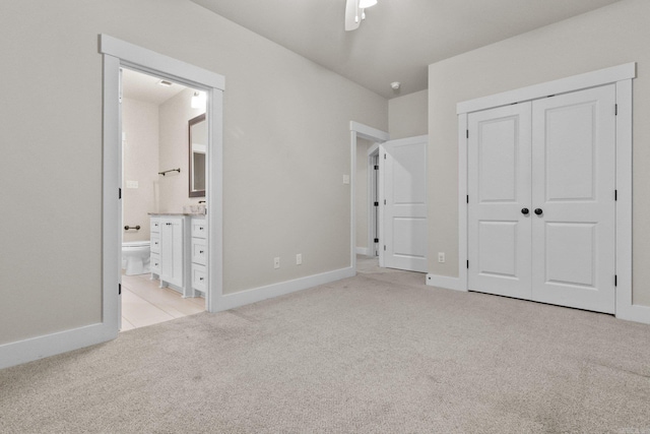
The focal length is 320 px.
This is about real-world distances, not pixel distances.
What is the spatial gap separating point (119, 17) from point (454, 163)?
3.33 metres

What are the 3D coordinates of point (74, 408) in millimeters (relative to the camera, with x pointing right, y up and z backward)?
(-1119, -853, -1440)

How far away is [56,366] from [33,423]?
59 cm

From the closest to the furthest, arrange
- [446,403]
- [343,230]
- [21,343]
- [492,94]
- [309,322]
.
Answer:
[446,403] < [21,343] < [309,322] < [492,94] < [343,230]

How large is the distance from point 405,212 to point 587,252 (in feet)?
7.48

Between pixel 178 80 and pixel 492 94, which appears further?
pixel 492 94

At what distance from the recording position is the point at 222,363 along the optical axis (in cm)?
187

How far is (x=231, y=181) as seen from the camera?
2961 mm

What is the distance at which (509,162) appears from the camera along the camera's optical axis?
3.28 m

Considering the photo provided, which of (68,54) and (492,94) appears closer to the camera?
(68,54)

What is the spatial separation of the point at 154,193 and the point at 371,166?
395cm

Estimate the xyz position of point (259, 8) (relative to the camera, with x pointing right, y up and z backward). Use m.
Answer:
(-0.56, 1.77, -2.74)

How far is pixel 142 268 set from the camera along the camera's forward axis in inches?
182

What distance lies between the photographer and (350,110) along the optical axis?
14.1ft

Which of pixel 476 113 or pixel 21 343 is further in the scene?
pixel 476 113

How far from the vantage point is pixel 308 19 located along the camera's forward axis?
291cm

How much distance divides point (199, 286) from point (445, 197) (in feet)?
9.39

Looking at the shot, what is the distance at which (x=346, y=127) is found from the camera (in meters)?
4.25

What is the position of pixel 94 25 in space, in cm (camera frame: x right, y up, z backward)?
(-154, 127, -215)

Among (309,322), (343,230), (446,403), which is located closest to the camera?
(446,403)

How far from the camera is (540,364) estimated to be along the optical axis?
1.85 m

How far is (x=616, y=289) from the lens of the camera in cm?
270

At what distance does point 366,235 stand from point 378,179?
1179 mm
